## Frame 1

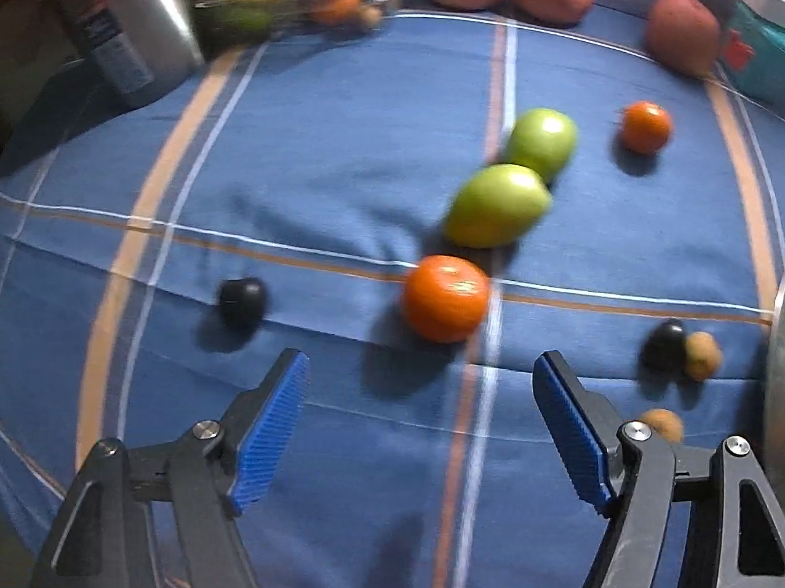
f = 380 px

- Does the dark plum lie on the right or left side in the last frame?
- left
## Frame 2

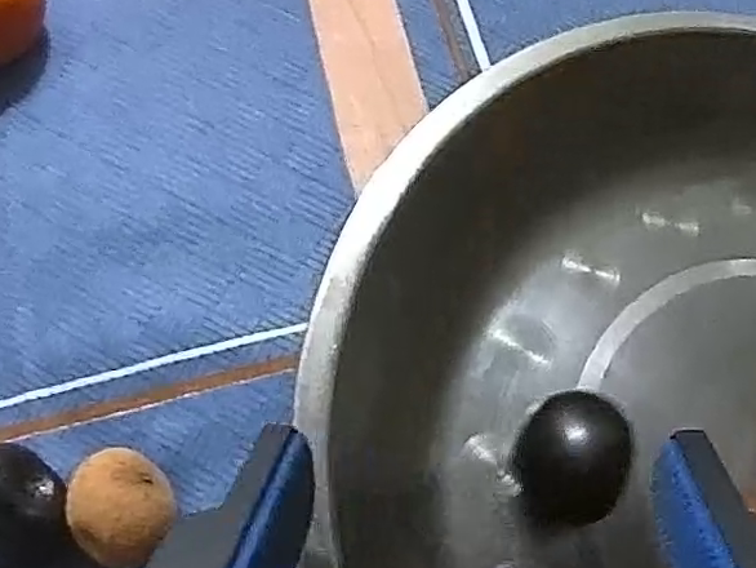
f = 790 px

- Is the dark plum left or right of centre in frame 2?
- right
